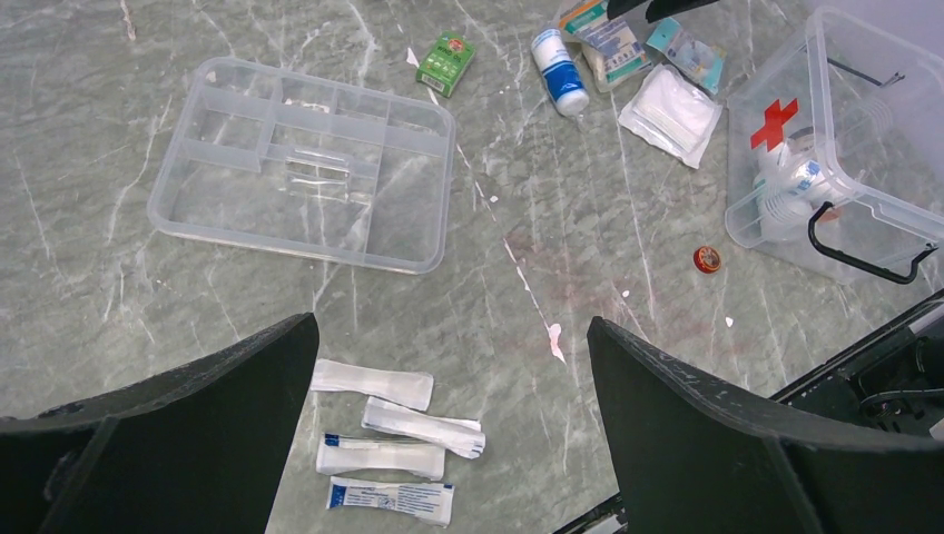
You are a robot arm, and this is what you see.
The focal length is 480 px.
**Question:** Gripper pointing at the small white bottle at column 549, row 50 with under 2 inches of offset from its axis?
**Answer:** no

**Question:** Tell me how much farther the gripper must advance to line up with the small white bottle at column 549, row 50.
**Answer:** 38.5 centimeters

